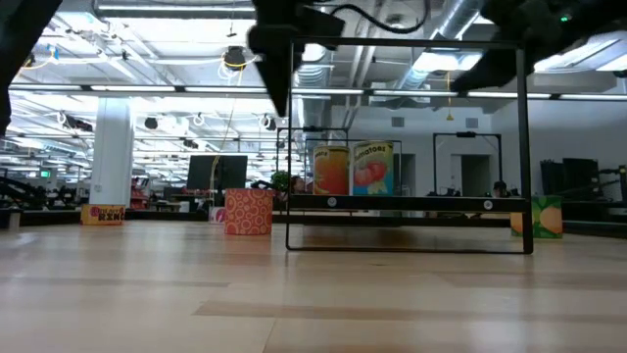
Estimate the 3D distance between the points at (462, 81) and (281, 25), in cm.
24.9
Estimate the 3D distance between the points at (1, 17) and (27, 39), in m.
0.031
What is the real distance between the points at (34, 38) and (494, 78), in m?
0.576
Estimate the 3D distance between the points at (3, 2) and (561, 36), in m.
0.609
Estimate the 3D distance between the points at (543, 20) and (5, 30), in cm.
58.5
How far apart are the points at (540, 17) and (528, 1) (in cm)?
2.0
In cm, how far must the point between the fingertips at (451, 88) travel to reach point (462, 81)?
1.8
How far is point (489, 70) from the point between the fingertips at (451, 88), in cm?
4.9
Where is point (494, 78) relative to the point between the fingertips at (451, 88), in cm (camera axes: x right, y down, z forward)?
4.0, -0.3, -3.3
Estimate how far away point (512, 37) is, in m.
0.391
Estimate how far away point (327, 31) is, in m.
0.387
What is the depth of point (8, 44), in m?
0.375
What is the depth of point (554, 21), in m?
0.318
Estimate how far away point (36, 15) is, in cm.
38.7
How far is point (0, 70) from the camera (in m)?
0.380
